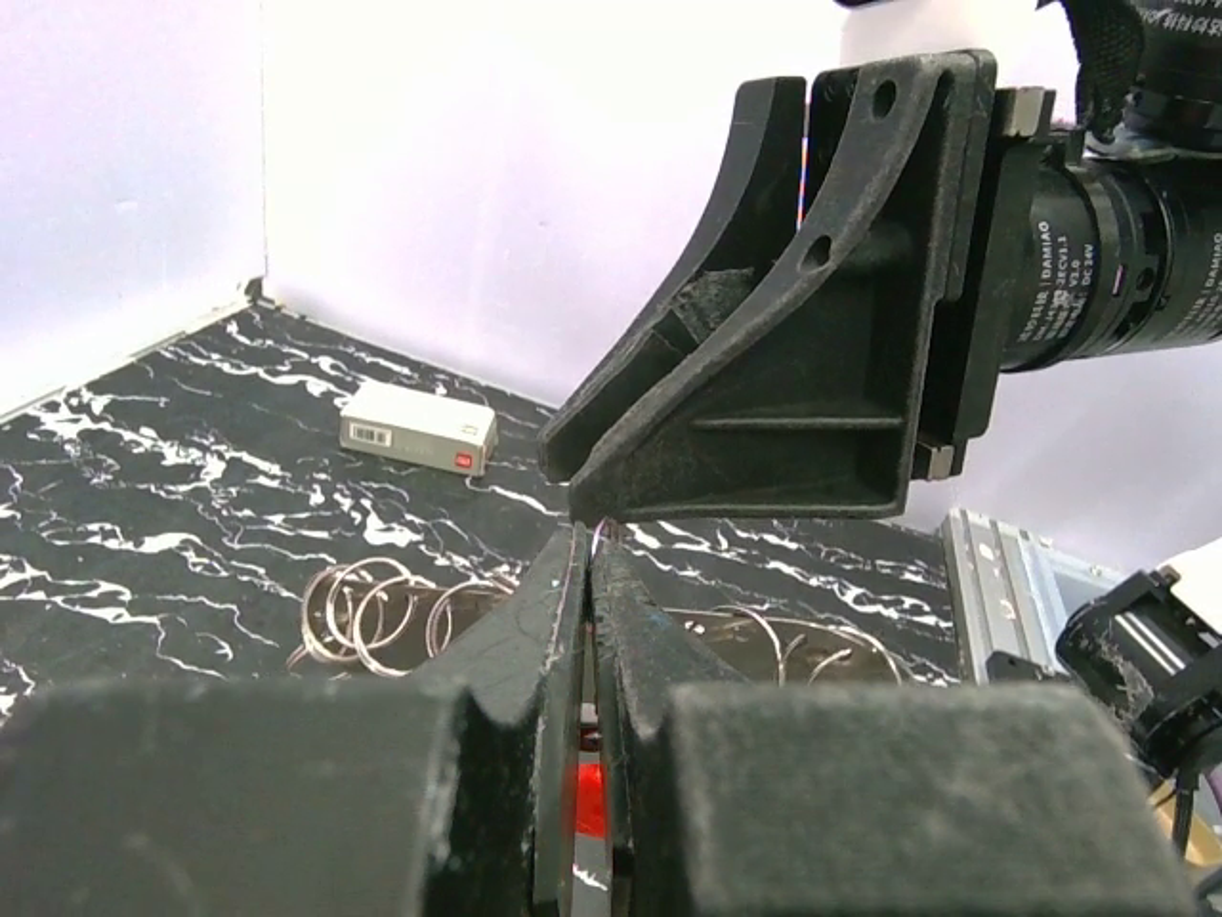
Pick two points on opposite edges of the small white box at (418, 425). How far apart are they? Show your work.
True size ≈ 5.8 cm
Edges: (411, 461), (425, 393)
Apparent size = √((425 - 411)² + (461 - 393)²) = 69 px
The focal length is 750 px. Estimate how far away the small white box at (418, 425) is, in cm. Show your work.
Distance from the camera = focal length × true size / apparent size = 750 × 5.8 / 69 = 63.0 cm
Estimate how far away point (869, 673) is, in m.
0.506
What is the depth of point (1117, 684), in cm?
39.5
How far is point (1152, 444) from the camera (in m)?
0.623
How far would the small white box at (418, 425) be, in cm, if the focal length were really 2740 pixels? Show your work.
Distance from the camera = focal length × true size / apparent size = 2740 × 5.8 / 69 = 230.3 cm
